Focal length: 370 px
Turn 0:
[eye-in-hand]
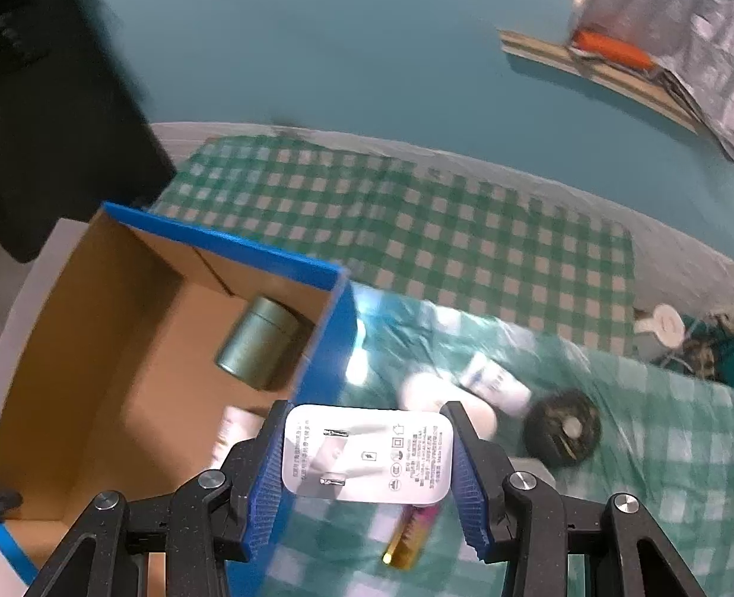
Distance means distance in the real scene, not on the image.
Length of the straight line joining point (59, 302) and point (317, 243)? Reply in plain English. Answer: That's roughly 55.9cm.
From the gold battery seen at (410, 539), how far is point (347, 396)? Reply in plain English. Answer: roughly 11.9cm
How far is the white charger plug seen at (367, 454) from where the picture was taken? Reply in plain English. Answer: About 9.3cm.
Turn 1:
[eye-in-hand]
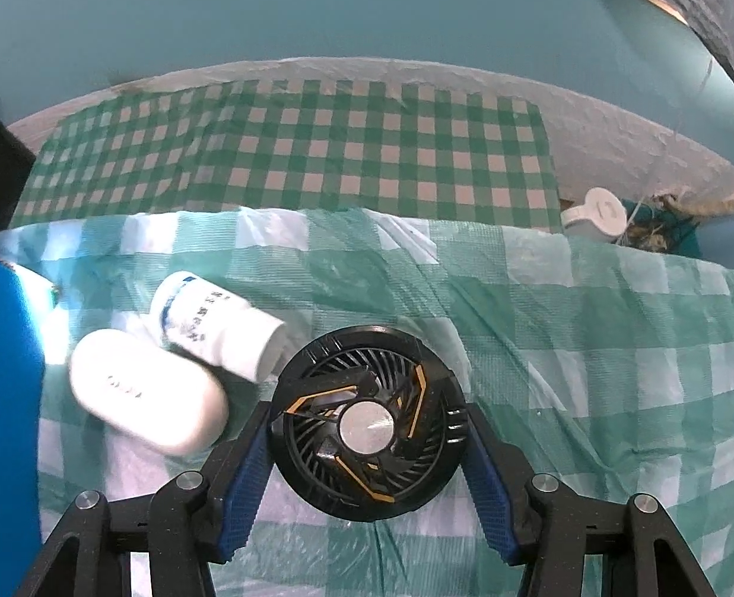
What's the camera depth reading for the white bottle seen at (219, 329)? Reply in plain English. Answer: About 11.9cm from the camera.
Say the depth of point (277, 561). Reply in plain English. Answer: Estimated at 11.7cm.
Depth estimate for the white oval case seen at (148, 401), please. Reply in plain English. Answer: Roughly 11.0cm from the viewpoint.
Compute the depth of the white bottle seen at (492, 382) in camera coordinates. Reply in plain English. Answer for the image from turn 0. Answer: It's 24.4cm away.
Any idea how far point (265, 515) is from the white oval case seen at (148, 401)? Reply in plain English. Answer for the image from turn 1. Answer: The distance is about 6.4cm.
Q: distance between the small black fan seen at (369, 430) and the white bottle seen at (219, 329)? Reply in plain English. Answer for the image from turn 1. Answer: It comes to 6.1cm.
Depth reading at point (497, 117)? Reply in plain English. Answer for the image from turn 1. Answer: Approximately 58.3cm.
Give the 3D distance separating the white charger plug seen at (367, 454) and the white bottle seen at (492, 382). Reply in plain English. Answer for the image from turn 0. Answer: 17.6cm
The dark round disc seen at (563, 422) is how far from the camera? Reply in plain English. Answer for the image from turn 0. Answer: Its depth is about 22.6cm.
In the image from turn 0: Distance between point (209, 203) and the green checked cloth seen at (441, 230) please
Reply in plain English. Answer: 56.4cm
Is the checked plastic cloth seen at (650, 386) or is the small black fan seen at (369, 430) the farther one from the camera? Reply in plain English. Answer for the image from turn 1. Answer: The checked plastic cloth is farther.
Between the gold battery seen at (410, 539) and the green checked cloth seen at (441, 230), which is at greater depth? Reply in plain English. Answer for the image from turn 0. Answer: The green checked cloth is the farther one.
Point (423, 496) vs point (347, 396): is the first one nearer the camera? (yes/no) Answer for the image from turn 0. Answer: Yes
